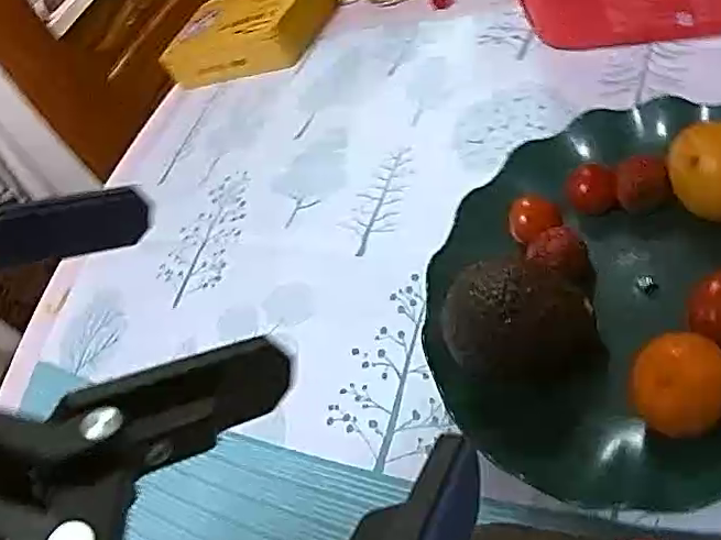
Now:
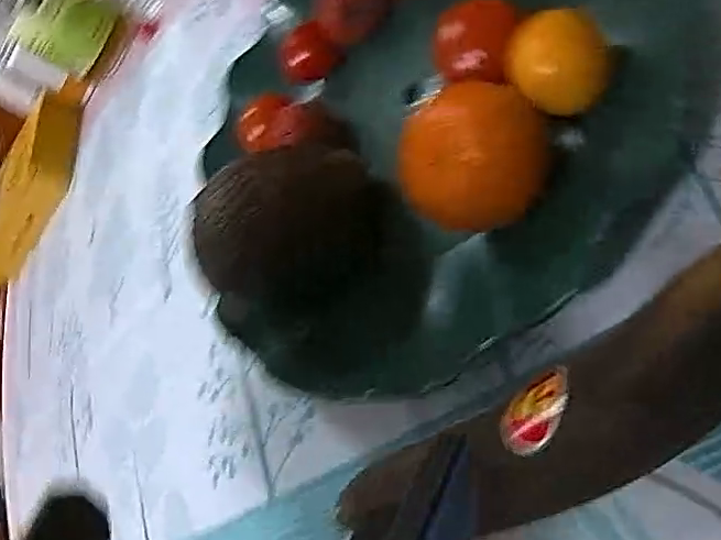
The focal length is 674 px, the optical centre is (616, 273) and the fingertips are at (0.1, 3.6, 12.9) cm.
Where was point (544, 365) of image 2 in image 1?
[649, 532]
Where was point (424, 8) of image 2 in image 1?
[691, 227]
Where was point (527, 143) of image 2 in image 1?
[719, 404]
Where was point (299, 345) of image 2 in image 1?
[476, 403]
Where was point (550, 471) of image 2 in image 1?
out of view
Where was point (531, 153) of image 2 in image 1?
[716, 410]
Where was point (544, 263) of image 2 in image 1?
[680, 474]
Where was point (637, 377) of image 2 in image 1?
out of view
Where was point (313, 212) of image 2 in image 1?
[556, 341]
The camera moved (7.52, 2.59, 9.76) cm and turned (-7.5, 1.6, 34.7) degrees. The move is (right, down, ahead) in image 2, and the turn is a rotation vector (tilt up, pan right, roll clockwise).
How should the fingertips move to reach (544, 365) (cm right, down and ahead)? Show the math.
Match in image 1: (649, 532)
Lens distortion: small
Without the rotation = (649, 532) rotated by (7.5, -1.6, -34.7) degrees = (741, 383)
Parallax in x = 741 - 544 = 197 px
Pixels from centre = 741 - 616 = 125 px
Depth = (focal length * move right - pixels from centre * move ahead) / parallax = (674 * 7.52 - 125 * 9.76) / 197 = (5068.48 - 1220) / 197 = 3848.48 / 197 = 19.5 cm
Right of the camera = (x - centre x) * depth / focal length = (544 - 616) * 19.5 / 674 = -2.1 cm
Down from the camera = (y - centre y) * depth / focal length = (365 - 273) * 19.5 / 674 = 2.7 cm
Offset = (right, down, depth) - fingertips = (-2.1, 2.7, 19.5) - (0.1, 3.6, 12.9) = (-2.2, -0.9, 6.6) cm
Between the fingers? no
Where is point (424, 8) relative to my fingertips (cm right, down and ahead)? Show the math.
Match in image 1: (691, 227)
Lens distortion: too large to triangulate
Estimated depth ≈ 25.7 cm
Right of the camera ≈ -8.0 cm
Down from the camera ≈ -11.1 cm
Offset = (right, down, depth) - fingertips = (-8.0, -11.1, 25.7) - (0.1, 3.6, 12.9) = (-8.1, -14.7, 12.8) cm
Between the fingers? no
